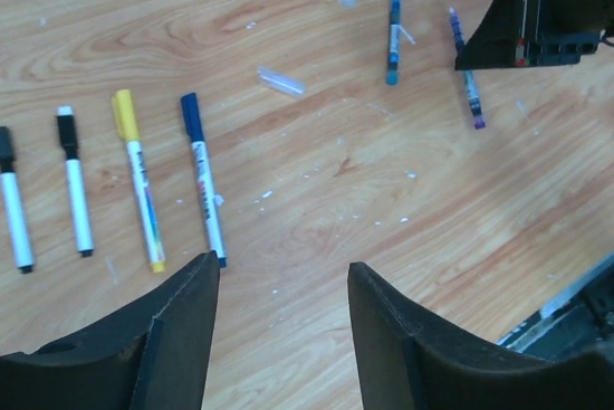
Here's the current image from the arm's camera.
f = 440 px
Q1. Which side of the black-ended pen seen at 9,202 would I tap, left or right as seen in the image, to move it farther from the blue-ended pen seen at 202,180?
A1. right

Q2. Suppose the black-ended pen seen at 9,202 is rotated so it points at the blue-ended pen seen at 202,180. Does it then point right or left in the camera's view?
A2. right

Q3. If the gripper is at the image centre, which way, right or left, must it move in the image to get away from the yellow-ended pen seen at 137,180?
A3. right

